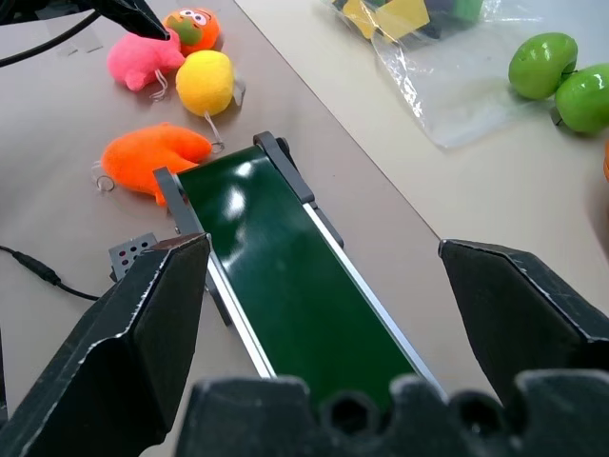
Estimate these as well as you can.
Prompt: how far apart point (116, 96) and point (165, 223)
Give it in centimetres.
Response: 21.2cm.

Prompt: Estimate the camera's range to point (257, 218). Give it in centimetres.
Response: 30.4cm.

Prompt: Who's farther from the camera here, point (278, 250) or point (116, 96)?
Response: Point (116, 96).

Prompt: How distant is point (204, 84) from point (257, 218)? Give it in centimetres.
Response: 20.6cm.

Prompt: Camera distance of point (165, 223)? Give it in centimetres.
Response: 36.6cm.

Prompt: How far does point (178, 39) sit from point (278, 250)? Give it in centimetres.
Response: 34.6cm.

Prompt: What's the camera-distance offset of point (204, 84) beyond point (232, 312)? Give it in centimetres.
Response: 16.7cm.

